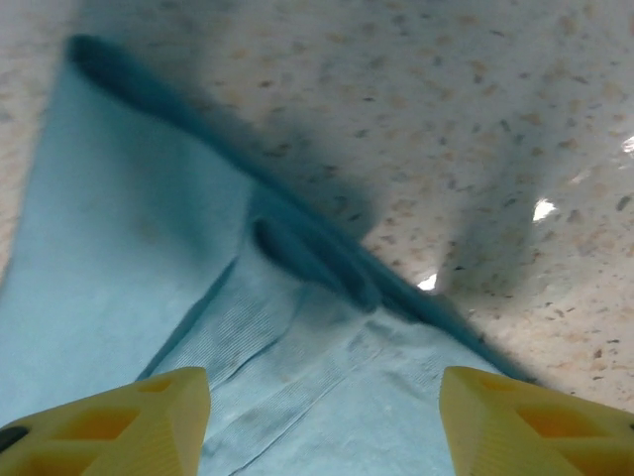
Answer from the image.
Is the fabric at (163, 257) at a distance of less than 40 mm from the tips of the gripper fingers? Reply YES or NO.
NO
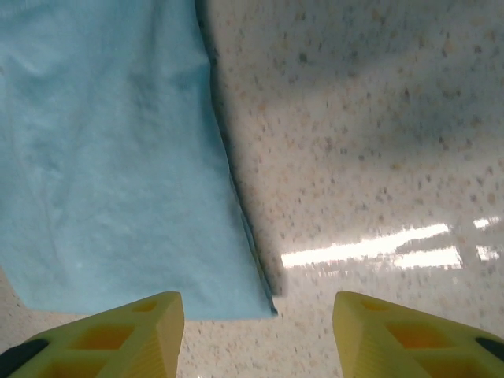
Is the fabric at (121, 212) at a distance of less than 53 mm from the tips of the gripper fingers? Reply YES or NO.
NO
